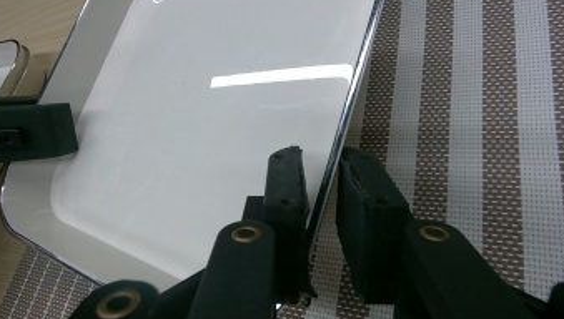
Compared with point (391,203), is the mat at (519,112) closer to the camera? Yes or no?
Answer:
No.
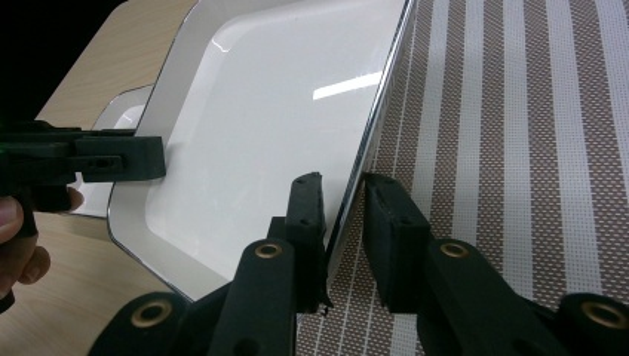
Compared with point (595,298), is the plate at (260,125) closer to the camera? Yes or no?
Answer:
No.
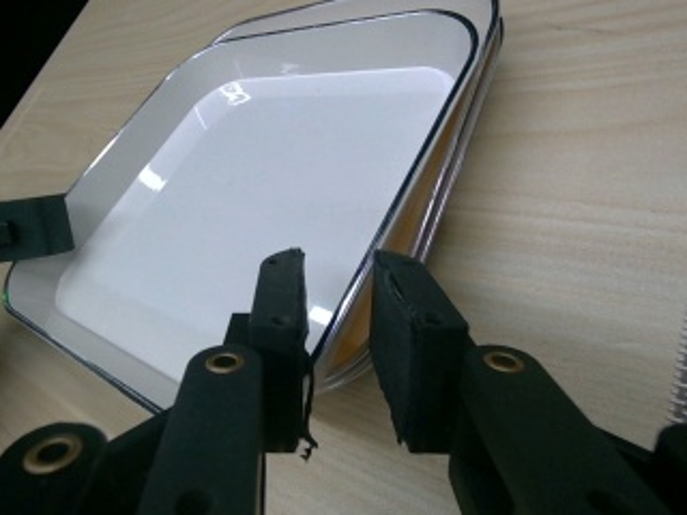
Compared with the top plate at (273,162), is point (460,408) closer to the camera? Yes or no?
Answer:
Yes.
